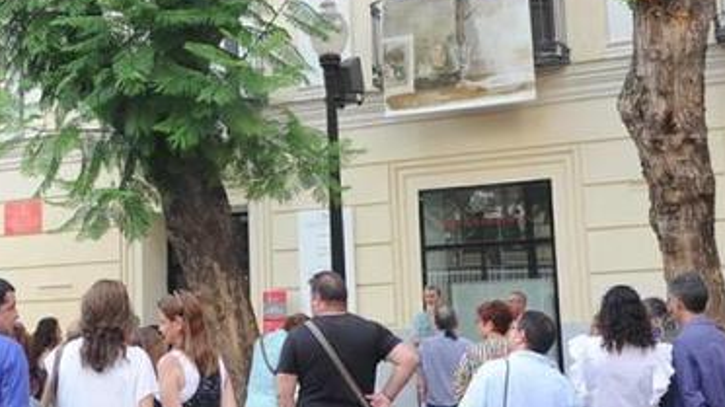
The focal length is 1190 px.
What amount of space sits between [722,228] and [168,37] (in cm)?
725

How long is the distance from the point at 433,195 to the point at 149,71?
688 cm

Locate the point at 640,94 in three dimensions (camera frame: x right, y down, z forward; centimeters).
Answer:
(199, -80, 886)

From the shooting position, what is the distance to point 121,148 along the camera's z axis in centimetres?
950

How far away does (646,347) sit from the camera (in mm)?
6719

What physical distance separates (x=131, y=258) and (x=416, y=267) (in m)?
4.03

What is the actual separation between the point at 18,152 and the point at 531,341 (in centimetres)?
1107

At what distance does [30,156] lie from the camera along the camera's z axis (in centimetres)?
926

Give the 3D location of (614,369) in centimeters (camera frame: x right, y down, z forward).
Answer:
(135, 89, 669)

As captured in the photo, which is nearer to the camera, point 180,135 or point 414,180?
point 180,135

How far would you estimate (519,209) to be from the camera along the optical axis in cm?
1453

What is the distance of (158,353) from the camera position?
25.0 feet

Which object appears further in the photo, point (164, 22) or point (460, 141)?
point (460, 141)

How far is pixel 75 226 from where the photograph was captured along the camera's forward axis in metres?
9.86

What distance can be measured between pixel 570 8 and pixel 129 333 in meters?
9.35

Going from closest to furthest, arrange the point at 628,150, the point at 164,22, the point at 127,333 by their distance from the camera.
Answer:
the point at 127,333, the point at 164,22, the point at 628,150

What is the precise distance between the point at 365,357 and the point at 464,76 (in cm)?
807

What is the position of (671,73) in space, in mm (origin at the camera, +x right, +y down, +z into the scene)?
(2184, -939, 8740)

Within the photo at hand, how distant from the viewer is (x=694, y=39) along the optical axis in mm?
8787

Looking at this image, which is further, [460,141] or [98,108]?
[460,141]

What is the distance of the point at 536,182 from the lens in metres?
14.4

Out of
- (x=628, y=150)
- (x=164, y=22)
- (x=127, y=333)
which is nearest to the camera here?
(x=127, y=333)

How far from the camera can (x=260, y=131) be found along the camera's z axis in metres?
9.06
